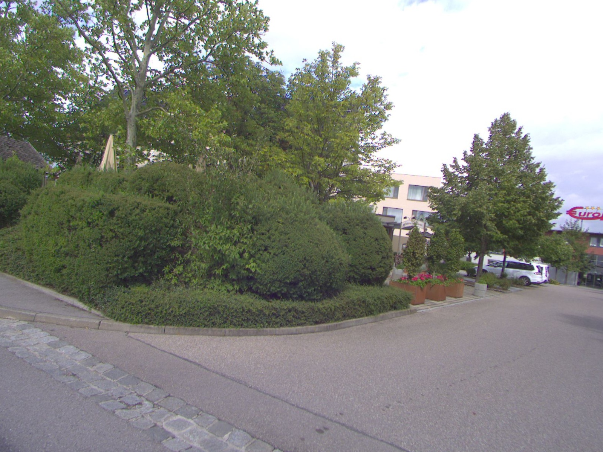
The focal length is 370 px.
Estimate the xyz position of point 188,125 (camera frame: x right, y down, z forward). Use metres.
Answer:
(-1.59, -1.35, 5.23)

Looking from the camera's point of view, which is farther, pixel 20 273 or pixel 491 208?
pixel 491 208

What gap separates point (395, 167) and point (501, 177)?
6.98 m

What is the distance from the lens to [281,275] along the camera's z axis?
543 centimetres

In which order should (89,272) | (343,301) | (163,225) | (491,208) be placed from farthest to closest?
(491,208), (343,301), (163,225), (89,272)

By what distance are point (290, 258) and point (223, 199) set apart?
1.31 meters

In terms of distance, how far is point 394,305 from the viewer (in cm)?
825

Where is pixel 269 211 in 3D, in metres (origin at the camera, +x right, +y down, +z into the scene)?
(-0.49, -0.21, 5.71)

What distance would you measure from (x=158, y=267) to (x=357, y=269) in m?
3.98

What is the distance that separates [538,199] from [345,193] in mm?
9881

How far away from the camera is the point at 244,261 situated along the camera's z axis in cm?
545

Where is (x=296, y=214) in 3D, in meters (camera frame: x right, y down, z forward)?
(-0.08, -0.17, 5.86)

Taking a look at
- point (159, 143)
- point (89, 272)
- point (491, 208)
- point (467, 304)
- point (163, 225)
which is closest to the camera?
point (89, 272)

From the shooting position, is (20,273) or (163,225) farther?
(20,273)

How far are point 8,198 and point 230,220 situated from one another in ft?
17.9

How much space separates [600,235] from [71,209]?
74.3 m

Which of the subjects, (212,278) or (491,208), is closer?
(212,278)

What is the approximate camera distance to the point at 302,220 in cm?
579

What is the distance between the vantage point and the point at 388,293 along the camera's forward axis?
785cm

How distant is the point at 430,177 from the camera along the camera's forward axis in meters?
45.0

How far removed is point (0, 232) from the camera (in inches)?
298

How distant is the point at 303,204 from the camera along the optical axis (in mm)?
6047

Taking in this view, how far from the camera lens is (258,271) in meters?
5.41
